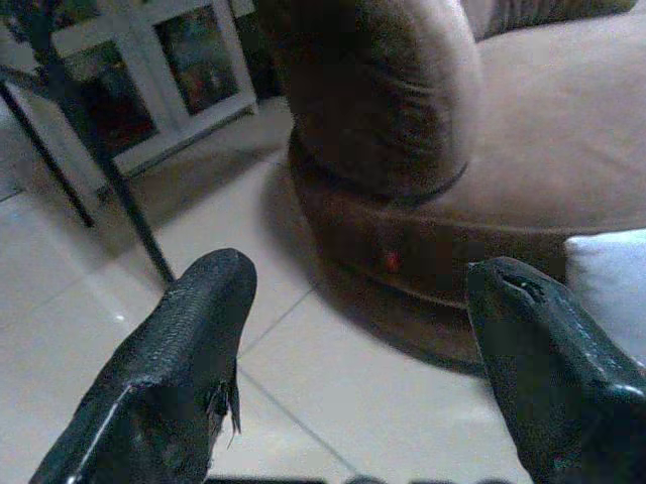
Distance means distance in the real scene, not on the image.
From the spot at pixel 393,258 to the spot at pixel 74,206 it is 112 cm.
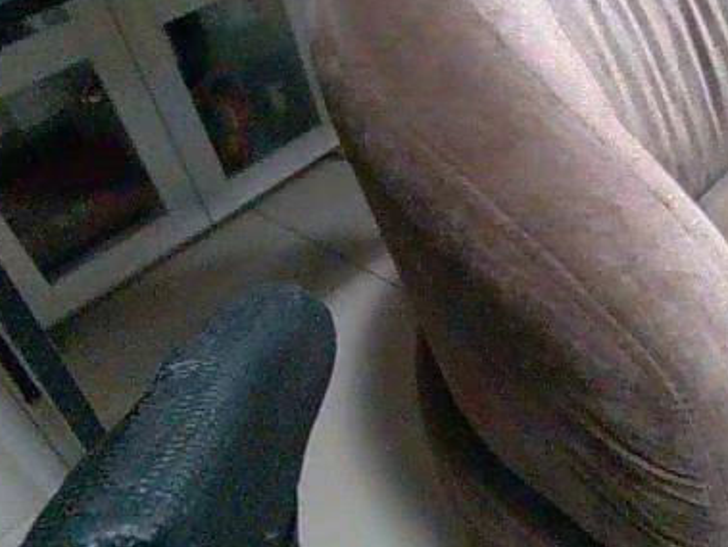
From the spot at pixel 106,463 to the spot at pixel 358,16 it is 44 cm.
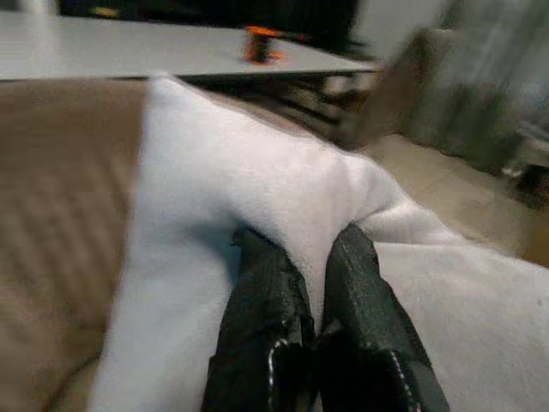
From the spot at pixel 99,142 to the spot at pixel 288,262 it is 52 cm.
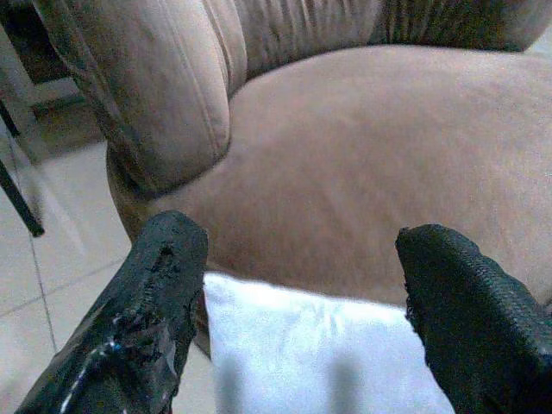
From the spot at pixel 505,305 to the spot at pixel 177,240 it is 7 cm.
